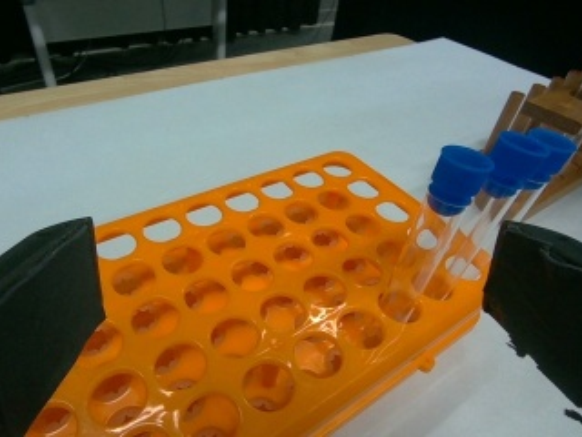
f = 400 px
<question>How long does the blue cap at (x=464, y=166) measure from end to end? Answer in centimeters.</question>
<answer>2.3 centimeters</answer>
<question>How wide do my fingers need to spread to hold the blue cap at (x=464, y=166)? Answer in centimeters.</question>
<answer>1.5 centimeters</answer>
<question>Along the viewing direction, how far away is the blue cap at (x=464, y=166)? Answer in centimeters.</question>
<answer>12.1 centimeters</answer>
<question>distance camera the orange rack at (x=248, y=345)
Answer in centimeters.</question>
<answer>15.1 centimeters</answer>
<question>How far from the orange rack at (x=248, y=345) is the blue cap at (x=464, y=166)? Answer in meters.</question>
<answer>0.098 meters</answer>
